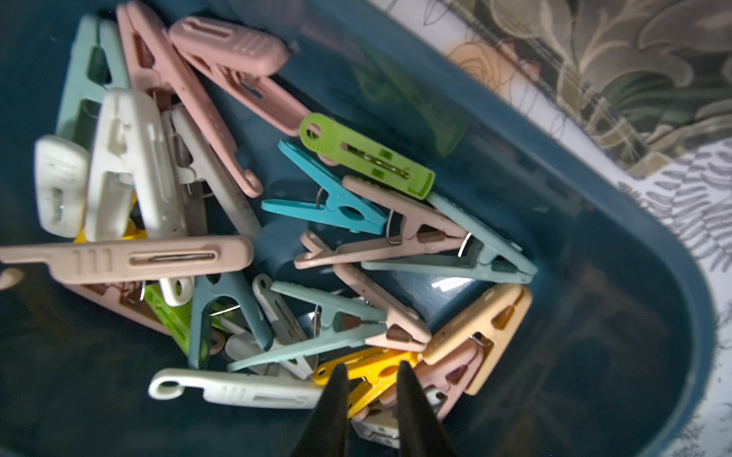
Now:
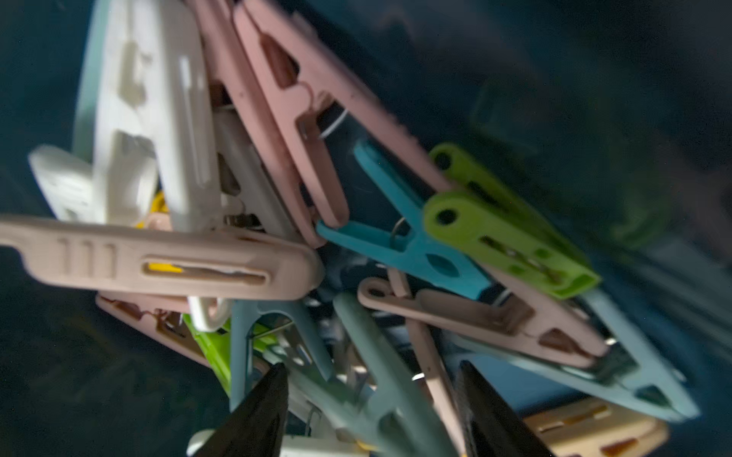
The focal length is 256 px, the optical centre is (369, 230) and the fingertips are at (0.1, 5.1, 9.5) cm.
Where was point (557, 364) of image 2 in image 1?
[436, 256]
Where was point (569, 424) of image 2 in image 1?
[470, 313]
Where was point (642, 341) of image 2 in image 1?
[477, 224]
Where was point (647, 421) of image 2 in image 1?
[514, 289]
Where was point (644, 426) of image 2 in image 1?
[513, 294]
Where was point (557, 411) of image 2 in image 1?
[465, 309]
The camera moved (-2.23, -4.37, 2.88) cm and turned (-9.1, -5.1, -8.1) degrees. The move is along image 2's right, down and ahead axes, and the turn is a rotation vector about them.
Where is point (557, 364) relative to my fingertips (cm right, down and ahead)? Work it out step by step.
In image 1: (436, 256)
Lens distortion: small
With the camera's turn undone = (436, 256) rotated by (9.1, 5.1, 8.1) degrees = (459, 227)
Parallax in y = 227 - 364 = -137 px
Pixels from centre = 227 - 230 = -3 px
Depth = (focal length * move down - pixels from centre * move ahead) / parallax = (256 * (-4.37) - (-3) * 2.88) / (-137) = (-1118.72 - (-8.64)) / (-137) = -1110.08 / (-137) = 8.1 cm
Right of the camera ~ 6.0 cm
Down from the camera ~ 4.0 cm
From the fingertips = (right, down, depth) - fingertips = (6.0, 4.0, 8.1) - (0.1, 5.1, 9.5) = (5.9, -1.1, -1.4) cm
If I closed now, would that point be between the fingertips? no
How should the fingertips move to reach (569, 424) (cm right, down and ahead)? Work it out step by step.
In image 1: (470, 313)
Lens distortion: small
With the camera's turn undone = (470, 313) rotated by (9.1, 5.1, 8.1) degrees = (482, 287)
Parallax in y = 287 - 424 = -137 px
Pixels from centre = 287 - 230 = 57 px
Depth = (focal length * move down - pixels from centre * move ahead) / parallax = (256 * (-4.37) - 57 * 2.88) / (-137) = (-1118.72 - 164.16) / (-137) = -1282.88 / (-137) = 9.4 cm
Right of the camera ~ 7.3 cm
Down from the camera ~ 6.6 cm
From the fingertips = (right, down, depth) - fingertips = (7.3, 6.6, 9.4) - (0.1, 5.1, 9.5) = (7.2, 1.5, -0.1) cm
If I closed now, would that point be between the fingertips? no
